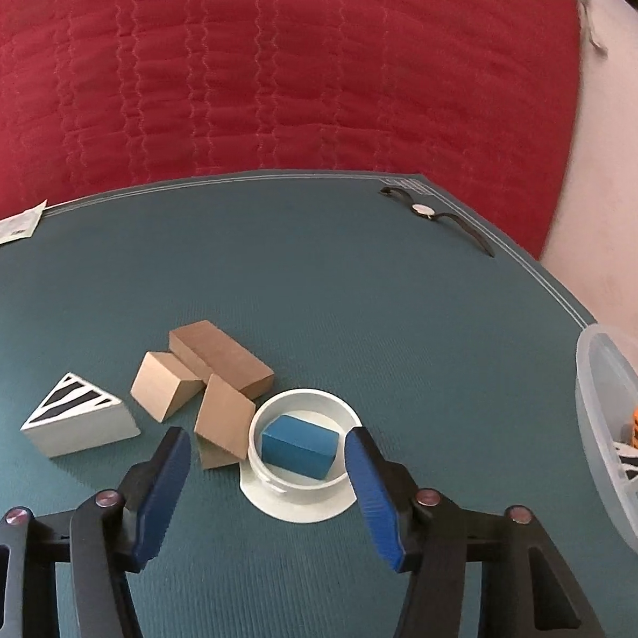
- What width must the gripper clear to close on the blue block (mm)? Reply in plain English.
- I'd say 32 mm.
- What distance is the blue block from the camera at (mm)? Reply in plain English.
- 130 mm, roughly.
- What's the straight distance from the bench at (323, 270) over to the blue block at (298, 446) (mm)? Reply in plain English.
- About 174 mm.
